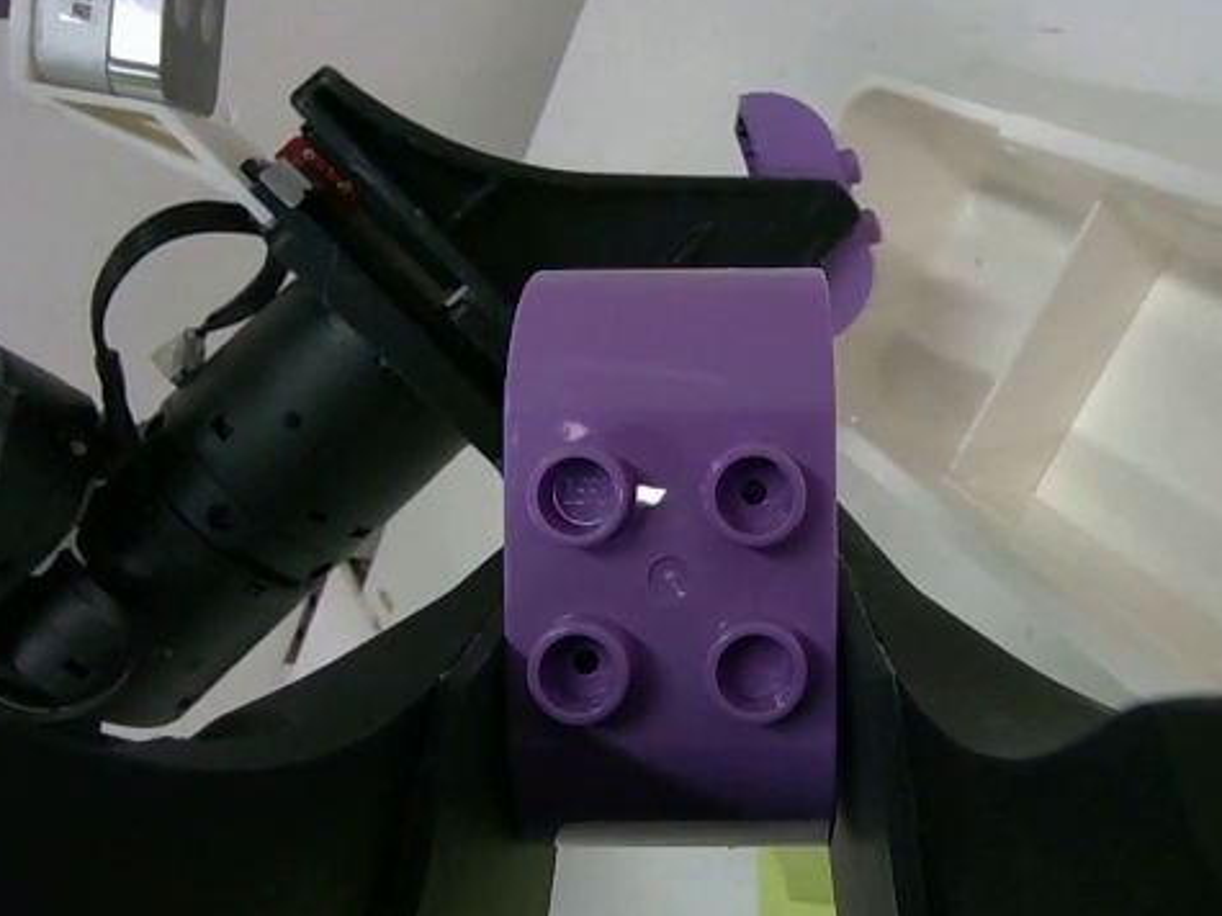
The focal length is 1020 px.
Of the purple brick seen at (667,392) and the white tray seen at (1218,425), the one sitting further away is the white tray.
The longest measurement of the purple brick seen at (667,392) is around 5.9 cm.
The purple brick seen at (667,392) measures 3.3 cm across.
